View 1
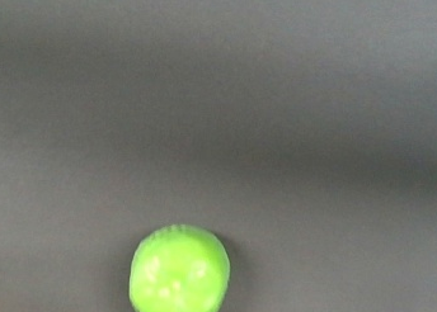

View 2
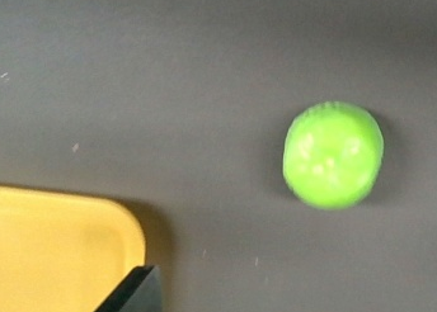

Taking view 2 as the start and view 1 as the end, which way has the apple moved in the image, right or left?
left

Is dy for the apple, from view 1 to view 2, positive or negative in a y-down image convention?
negative

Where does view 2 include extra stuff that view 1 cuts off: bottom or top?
bottom

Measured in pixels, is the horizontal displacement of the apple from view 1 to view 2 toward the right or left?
right

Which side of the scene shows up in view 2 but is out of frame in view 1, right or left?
left

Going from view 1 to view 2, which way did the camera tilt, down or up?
down

